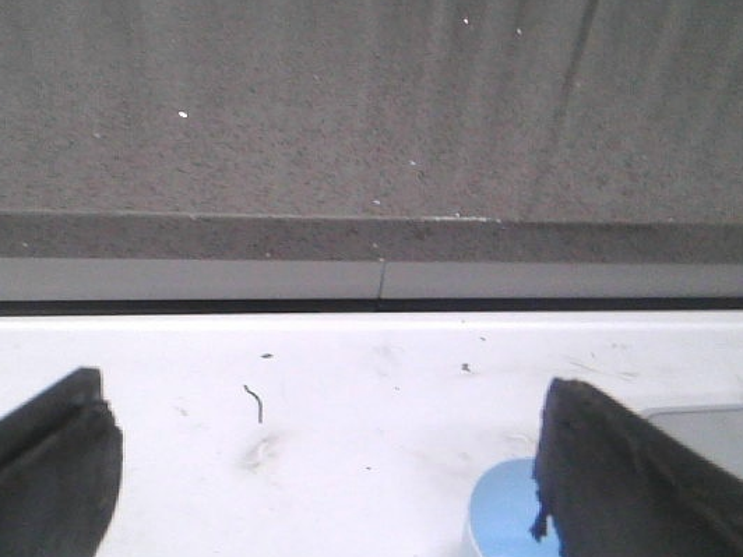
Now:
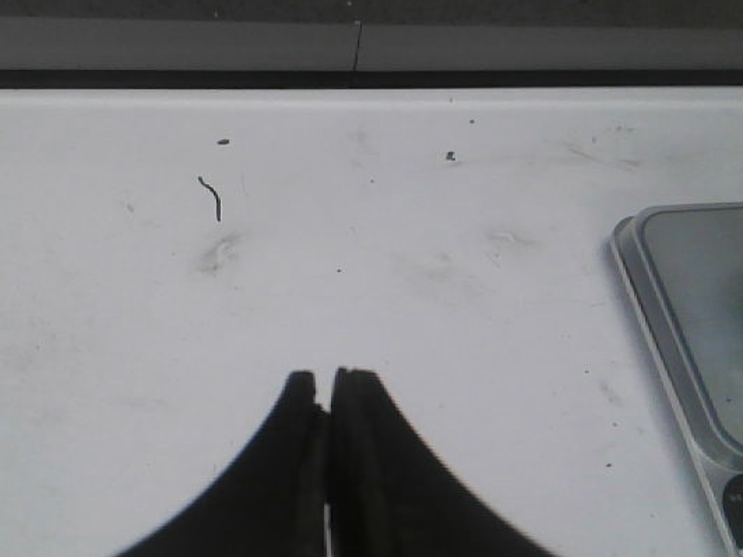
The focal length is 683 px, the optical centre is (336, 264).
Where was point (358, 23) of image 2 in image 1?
[382, 260]
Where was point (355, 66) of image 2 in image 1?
[380, 294]
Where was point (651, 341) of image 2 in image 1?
hidden
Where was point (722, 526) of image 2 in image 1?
out of view
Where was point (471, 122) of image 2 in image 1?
[482, 339]
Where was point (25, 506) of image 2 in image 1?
out of view
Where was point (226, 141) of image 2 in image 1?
[269, 355]
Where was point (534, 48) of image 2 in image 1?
[530, 278]
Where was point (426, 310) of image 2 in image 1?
[450, 506]
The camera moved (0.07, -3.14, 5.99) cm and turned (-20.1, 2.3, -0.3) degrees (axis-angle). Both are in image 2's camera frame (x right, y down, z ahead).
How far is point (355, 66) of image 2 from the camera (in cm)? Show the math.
Match in image 1: (380, 294)
Lens distortion: small
With the camera's turn undone = (380, 294) rotated by (20.1, -2.3, 0.3) degrees = (354, 48)
Shift in y = 48 - 66 = -18 px
Pixels from centre = 48 - 264 = -216 px
Depth = (focal length * move down - pixels from centre * move ahead) / shift = (683 * (-3.14) - (-216) * 5.99) / (-18) = (-2144.62 - (-1293.84)) / (-18) = -850.78 / (-18) = 47.3 cm
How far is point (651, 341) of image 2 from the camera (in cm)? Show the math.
Match in image 1: hidden, so can't triangulate
Depth: about 36.1 cm
